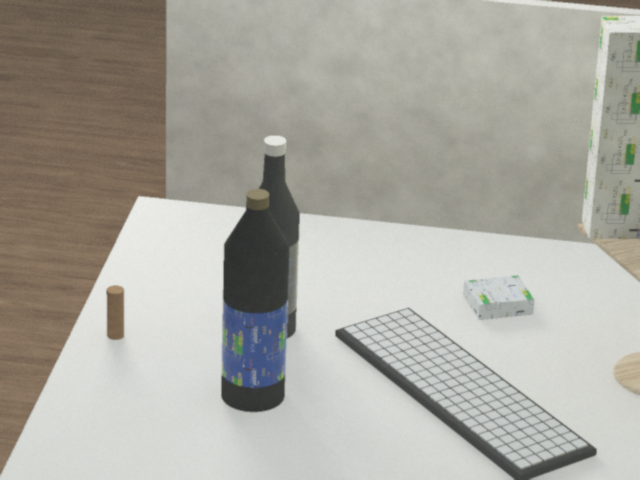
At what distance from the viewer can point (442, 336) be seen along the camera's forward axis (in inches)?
136.00

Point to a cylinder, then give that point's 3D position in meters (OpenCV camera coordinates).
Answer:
(115,312), at (-0.289, 0.102, 3.426)

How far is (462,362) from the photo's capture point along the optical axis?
11.133 ft

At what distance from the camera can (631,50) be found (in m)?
3.163

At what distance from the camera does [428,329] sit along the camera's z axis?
11.386 ft

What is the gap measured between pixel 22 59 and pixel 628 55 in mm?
3515

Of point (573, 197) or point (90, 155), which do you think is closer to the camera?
point (573, 197)

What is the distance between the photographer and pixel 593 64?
153.13 inches

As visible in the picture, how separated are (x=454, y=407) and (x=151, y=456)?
1.379 ft

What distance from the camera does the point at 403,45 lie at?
3.926 m

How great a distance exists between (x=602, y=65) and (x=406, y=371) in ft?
1.685

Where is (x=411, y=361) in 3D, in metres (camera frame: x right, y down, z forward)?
(0.128, 0.170, 3.391)

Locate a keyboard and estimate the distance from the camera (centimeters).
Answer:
[466,394], 331.9 centimeters

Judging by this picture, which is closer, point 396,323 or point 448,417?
point 448,417

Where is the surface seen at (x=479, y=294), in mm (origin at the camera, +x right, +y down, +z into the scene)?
(233, 80, 3546)

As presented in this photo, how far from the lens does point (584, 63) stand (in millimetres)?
3891

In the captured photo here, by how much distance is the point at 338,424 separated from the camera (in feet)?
10.737

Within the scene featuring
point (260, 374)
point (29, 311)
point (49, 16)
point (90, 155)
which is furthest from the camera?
point (49, 16)

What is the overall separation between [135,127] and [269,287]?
2963mm
